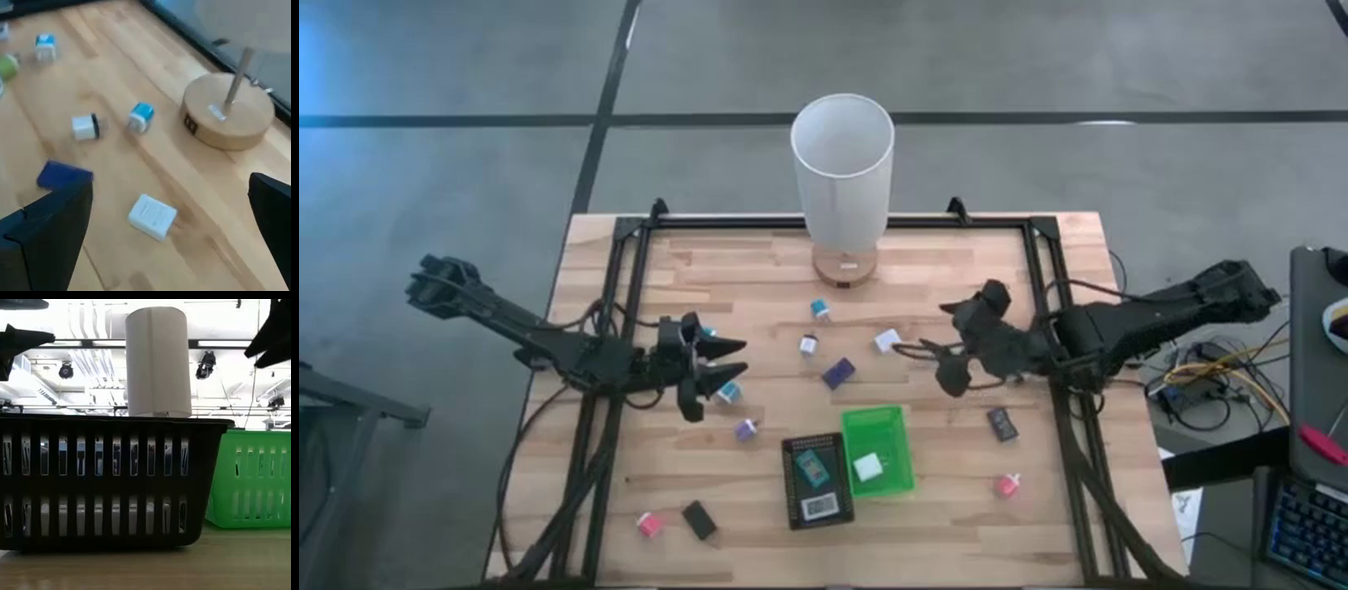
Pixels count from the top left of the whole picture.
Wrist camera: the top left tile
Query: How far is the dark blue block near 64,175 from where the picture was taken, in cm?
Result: ~32.6 cm
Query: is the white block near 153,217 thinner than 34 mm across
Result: No
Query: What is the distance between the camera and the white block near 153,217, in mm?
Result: ~295 mm
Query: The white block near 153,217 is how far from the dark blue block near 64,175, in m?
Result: ~0.122 m
